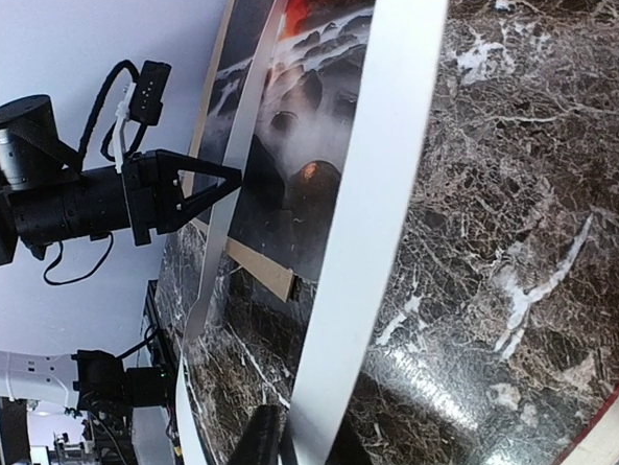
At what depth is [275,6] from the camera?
0.319 metres

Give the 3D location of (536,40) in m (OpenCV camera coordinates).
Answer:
(0.105, -0.089, 0.126)

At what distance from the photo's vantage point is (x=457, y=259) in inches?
6.24

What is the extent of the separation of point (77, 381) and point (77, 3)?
51.2cm

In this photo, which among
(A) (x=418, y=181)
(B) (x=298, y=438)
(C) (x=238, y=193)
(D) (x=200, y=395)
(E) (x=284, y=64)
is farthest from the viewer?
(D) (x=200, y=395)

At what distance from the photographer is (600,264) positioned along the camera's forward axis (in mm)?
105

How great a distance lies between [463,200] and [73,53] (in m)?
0.514

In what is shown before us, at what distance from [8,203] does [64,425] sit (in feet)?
12.910

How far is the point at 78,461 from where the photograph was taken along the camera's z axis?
7.351ft

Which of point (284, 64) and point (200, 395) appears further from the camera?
point (200, 395)

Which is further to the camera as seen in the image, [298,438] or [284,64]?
[284,64]

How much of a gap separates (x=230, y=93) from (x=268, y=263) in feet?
0.715

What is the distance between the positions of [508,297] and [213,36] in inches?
20.15

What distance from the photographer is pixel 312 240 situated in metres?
0.238

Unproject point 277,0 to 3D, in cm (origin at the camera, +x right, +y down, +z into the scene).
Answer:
(-3.2, -23.9, 31.6)

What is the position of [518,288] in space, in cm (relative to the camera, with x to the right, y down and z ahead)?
(8.9, 2.3, 13.3)

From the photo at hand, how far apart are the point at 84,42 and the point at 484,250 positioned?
53.1 cm

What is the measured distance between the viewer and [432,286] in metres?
0.168

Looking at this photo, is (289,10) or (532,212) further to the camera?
(289,10)

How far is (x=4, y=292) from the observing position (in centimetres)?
47.5

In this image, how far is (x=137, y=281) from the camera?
60.0 centimetres

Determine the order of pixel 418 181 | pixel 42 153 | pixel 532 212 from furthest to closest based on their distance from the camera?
pixel 42 153 > pixel 418 181 > pixel 532 212

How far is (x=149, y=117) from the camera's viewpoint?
0.842 feet
